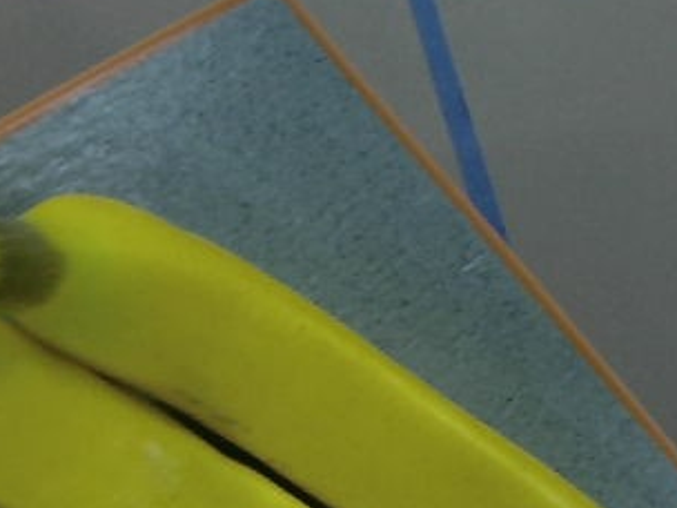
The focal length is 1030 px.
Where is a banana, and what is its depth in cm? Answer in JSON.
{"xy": [123, 290], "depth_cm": 21.5}
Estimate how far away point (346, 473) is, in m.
0.222
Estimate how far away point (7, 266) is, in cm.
19.7
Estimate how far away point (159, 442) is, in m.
0.214
